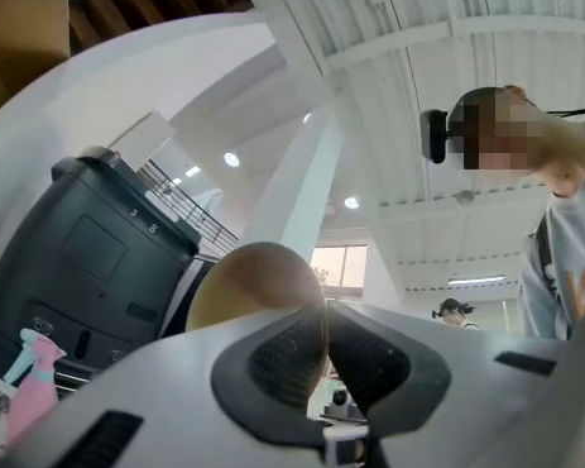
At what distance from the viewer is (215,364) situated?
0.06 metres

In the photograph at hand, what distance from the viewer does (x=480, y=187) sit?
1503 millimetres

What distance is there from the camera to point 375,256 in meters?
4.76

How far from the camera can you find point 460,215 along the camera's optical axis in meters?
2.06

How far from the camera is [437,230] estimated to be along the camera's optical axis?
248.2 centimetres

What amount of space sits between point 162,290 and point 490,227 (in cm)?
365.4

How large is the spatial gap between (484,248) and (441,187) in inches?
73.14

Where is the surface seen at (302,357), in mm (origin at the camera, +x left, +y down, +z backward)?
(-4, 65, -94)

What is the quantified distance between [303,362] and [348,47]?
1874 mm

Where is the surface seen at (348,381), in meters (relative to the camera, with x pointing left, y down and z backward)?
(-0.029, 0.087, -0.096)

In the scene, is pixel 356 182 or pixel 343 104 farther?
pixel 356 182

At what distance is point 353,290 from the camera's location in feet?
17.48

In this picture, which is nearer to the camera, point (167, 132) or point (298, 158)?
point (298, 158)

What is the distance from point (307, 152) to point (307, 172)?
0.19 metres

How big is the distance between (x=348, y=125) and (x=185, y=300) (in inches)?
68.97

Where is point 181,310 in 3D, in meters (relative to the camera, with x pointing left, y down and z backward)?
(0.535, 0.370, -0.861)

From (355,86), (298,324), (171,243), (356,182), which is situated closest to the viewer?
(298,324)

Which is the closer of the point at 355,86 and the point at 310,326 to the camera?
the point at 310,326

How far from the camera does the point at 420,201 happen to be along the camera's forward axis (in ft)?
6.94

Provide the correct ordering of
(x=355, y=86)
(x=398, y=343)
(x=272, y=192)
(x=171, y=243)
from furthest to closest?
(x=355, y=86) > (x=272, y=192) > (x=171, y=243) > (x=398, y=343)

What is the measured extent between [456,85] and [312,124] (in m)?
1.30

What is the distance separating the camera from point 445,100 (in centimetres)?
108.0

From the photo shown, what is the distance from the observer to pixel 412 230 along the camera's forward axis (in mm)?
2683
